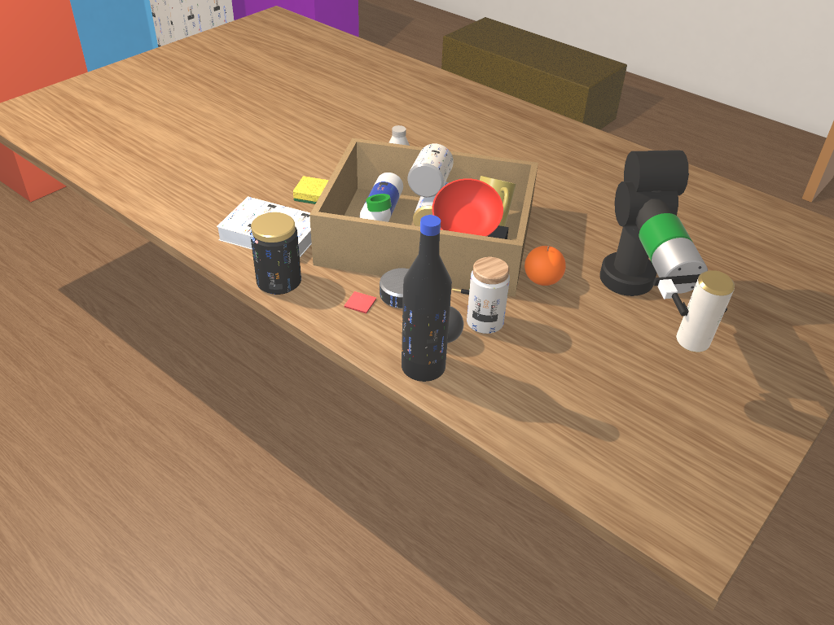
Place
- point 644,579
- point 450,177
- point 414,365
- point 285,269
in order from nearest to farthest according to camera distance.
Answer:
point 414,365 < point 285,269 < point 450,177 < point 644,579

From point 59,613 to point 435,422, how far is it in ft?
3.379

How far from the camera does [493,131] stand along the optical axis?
2012 mm

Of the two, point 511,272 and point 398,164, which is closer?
point 511,272

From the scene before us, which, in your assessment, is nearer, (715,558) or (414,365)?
(715,558)

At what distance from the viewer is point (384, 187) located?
167.0 cm

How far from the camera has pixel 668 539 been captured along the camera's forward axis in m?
1.133

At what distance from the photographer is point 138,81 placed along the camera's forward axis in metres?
2.161

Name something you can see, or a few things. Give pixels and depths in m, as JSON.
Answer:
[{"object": "can", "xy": [430, 170], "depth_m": 1.583}]

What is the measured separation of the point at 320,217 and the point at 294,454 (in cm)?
80.9

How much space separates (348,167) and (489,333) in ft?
1.645

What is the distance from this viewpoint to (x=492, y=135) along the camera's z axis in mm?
1996

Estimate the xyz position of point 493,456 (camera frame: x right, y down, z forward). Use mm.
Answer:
(118, 224, 1242)

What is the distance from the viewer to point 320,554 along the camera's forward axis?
1864 mm

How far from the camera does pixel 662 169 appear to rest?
4.492ft

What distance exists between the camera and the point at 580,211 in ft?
5.753

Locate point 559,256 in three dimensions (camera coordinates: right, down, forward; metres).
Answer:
(0.270, -0.105, 1.518)

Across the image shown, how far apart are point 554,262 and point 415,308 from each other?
37.5 centimetres
